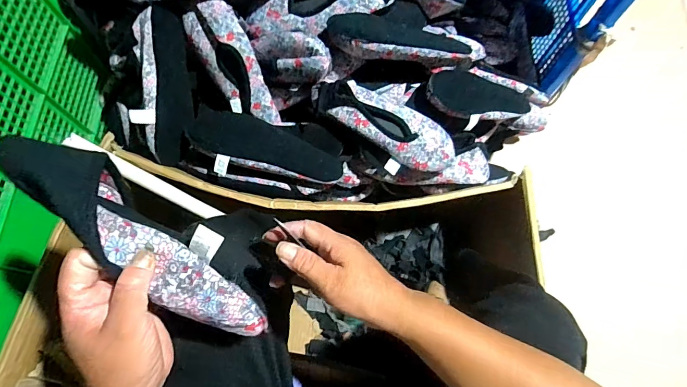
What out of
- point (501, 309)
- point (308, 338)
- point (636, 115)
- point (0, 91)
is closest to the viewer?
point (501, 309)

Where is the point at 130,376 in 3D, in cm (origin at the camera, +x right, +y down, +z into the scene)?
(-15.1, 13.0, 27.5)

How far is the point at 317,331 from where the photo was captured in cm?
81.6

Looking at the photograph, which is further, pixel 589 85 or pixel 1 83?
pixel 589 85

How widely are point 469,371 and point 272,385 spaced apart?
0.23 m

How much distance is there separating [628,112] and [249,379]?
1.49 metres

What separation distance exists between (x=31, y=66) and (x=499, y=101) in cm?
82.9

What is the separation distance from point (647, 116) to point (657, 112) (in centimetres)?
2.6

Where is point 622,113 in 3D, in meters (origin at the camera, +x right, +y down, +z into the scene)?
(0.970, -0.277, 1.344)

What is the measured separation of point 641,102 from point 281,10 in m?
1.25

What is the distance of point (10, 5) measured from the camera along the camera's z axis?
2.010 feet

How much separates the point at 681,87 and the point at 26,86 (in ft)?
5.55

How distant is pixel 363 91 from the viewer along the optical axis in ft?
2.10

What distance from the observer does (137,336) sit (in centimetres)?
27.3

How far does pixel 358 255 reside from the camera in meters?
0.35

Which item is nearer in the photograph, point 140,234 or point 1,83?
point 140,234

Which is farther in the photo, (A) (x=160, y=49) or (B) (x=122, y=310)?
(A) (x=160, y=49)

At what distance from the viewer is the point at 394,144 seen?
612 mm

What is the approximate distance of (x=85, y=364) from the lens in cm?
26.6

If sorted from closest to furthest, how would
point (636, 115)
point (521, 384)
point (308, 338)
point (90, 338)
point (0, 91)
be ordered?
1. point (90, 338)
2. point (521, 384)
3. point (0, 91)
4. point (308, 338)
5. point (636, 115)

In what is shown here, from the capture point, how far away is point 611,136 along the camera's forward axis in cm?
135.8

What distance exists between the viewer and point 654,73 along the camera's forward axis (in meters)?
1.24

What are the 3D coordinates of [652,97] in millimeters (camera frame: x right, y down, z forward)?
(998, -310, 1245)
